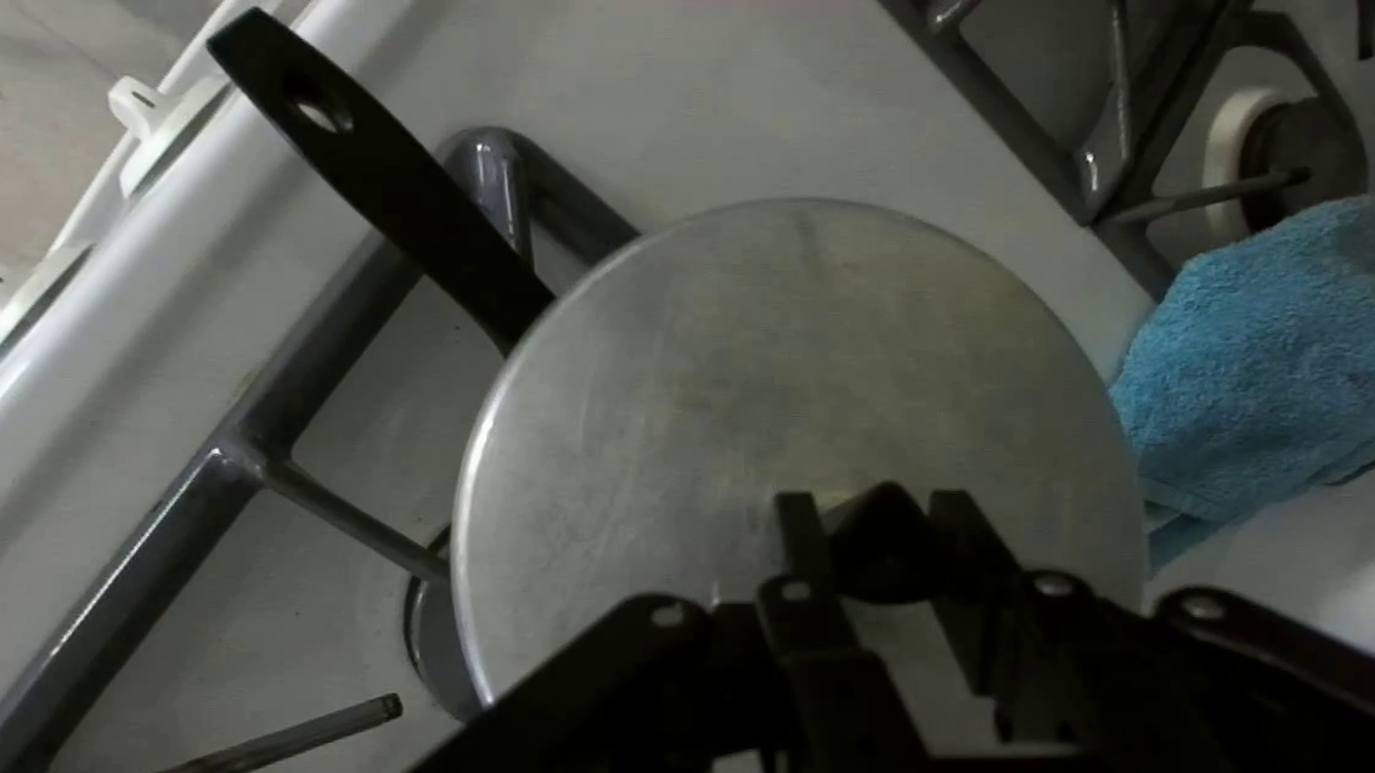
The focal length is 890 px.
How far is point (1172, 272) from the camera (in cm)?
42.3
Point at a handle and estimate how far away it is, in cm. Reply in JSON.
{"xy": [398, 182], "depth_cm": 20.6}
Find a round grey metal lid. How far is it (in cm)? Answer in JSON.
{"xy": [714, 401], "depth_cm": 18.4}
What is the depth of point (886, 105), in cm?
35.7
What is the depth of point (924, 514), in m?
0.170
